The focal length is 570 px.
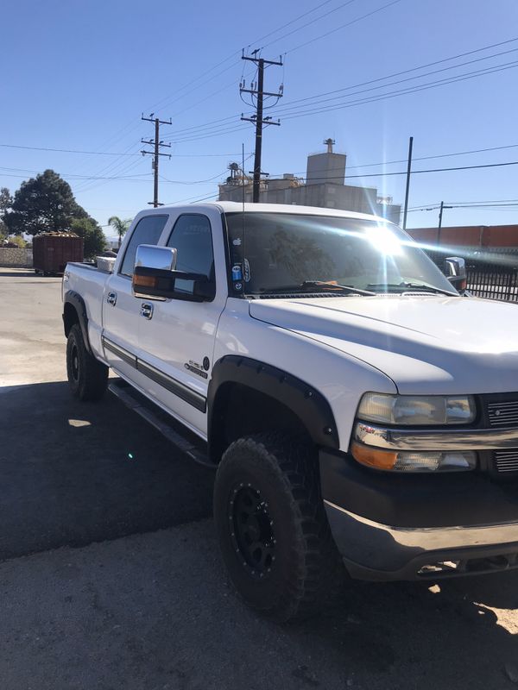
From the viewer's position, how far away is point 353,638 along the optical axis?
102 inches

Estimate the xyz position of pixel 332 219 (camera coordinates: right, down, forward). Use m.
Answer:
(0.51, -0.86, 3.90)

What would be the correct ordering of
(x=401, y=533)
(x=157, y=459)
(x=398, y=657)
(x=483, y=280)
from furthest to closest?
(x=483, y=280) → (x=157, y=459) → (x=398, y=657) → (x=401, y=533)

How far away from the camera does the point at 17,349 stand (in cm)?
911

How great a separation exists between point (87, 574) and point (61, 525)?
23.0 inches

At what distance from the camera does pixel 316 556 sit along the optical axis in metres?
2.36

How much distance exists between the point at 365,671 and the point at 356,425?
1.12 meters

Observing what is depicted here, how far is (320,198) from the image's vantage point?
67.5 meters

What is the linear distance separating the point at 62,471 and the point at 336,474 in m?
2.89

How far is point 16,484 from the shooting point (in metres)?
4.08

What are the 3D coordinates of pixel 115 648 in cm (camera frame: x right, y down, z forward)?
(-63, 132, 248)

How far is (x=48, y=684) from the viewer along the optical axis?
226cm

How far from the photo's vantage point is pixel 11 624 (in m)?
2.61

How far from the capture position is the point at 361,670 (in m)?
2.40

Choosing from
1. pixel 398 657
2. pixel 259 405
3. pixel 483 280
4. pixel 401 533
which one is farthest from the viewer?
pixel 483 280

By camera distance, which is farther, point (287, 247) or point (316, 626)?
point (287, 247)

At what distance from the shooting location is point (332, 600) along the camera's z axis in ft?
8.20

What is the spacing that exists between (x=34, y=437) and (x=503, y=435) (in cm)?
420

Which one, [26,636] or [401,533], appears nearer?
[401,533]

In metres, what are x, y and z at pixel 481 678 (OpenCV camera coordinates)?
(0.93, 1.40, 2.38)

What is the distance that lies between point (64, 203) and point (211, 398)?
71.5m

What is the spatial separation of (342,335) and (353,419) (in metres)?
0.47

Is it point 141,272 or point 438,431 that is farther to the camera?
point 141,272
